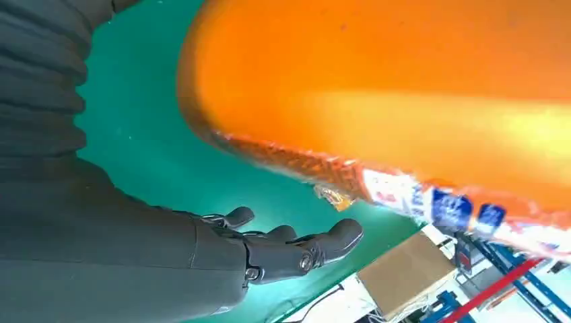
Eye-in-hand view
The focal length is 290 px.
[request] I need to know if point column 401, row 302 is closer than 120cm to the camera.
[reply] Yes
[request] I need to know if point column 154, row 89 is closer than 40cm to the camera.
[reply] Yes
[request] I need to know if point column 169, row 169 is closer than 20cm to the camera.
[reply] No
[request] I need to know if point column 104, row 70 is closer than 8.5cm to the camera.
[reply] No
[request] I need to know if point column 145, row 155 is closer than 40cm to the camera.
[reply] Yes
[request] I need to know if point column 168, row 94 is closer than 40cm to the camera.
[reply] Yes
